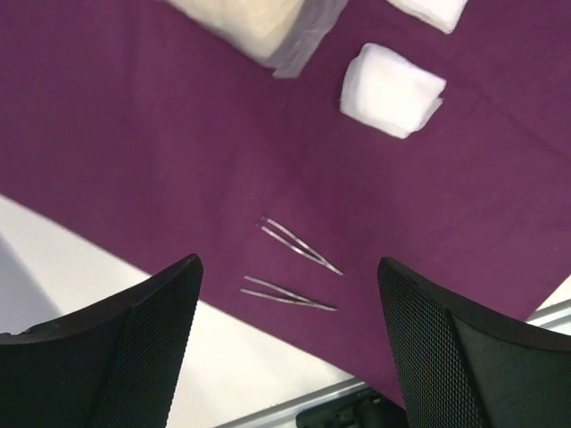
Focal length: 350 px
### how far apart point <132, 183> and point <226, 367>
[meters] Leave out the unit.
0.223

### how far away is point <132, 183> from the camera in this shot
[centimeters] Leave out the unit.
31.1

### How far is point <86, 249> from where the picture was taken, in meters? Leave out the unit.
0.332

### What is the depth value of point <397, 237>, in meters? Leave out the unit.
0.337

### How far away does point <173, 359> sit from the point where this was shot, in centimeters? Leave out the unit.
11.5

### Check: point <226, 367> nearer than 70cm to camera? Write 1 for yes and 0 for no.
1

